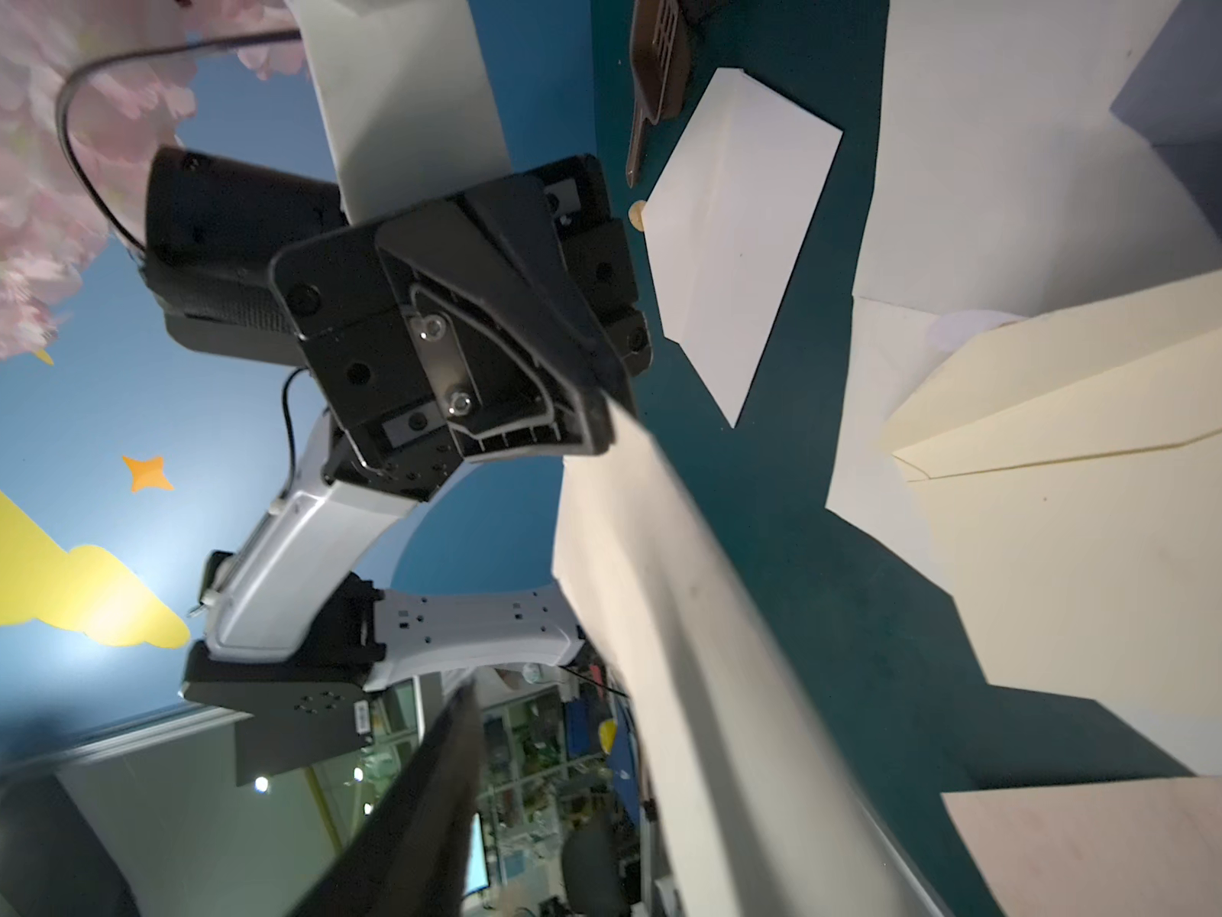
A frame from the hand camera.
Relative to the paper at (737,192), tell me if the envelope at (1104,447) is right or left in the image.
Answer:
right
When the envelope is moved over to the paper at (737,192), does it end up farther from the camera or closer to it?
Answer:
farther
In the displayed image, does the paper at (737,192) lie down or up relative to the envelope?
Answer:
up
